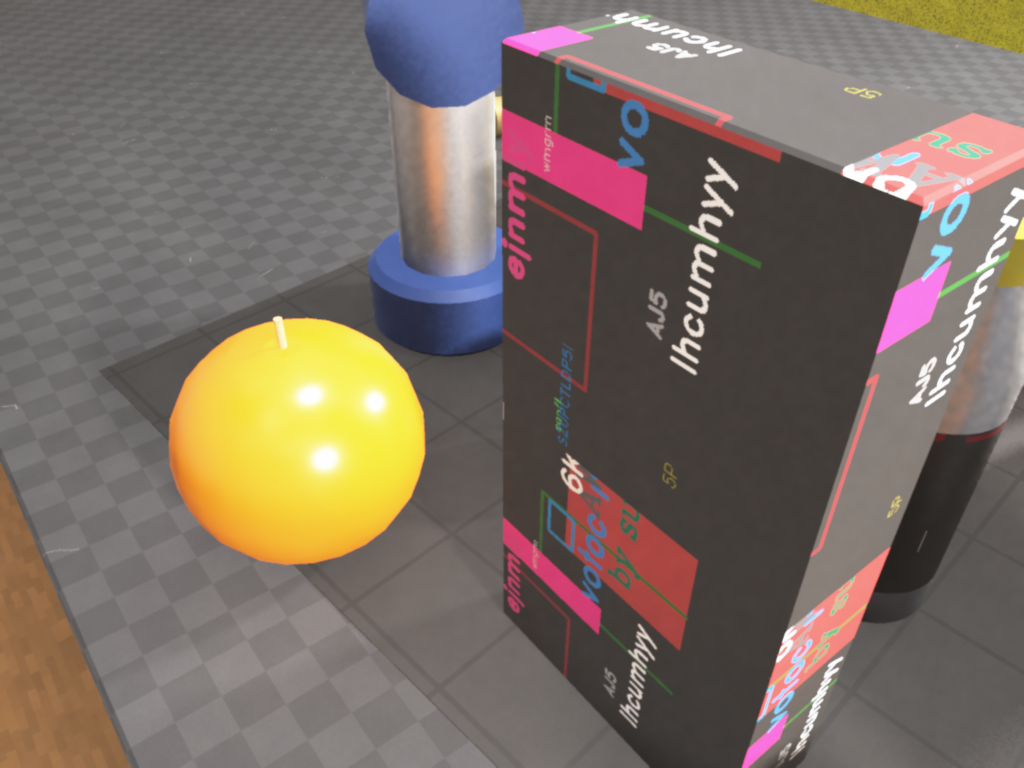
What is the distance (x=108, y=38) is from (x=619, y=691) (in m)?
0.780

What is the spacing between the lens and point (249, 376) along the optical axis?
257 mm

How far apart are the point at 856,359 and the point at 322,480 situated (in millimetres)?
165

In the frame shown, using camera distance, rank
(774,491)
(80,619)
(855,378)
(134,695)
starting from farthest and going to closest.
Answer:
(80,619)
(134,695)
(774,491)
(855,378)

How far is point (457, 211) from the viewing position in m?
0.362

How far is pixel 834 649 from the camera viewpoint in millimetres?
200

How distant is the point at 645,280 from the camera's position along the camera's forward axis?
162 mm

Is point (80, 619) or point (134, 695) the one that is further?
point (80, 619)

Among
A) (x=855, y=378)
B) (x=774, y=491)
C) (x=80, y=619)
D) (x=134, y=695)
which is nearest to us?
(x=855, y=378)

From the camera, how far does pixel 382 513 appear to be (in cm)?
27.2

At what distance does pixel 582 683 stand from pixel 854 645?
0.292 ft

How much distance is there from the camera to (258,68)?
0.714m

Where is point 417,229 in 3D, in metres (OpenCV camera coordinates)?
(-0.041, -0.066, 0.369)

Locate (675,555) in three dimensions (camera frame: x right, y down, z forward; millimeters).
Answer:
(36, 38, 189)

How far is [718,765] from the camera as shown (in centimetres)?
20.8

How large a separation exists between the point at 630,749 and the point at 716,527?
0.102m

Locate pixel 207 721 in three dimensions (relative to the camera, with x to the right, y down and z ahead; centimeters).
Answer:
(-8.8, 9.8, 25.0)

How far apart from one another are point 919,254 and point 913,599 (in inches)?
7.46

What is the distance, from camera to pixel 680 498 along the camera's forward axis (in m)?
0.180

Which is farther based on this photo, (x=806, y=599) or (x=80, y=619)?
(x=80, y=619)

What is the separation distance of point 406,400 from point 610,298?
11.9cm

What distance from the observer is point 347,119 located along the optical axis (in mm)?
624
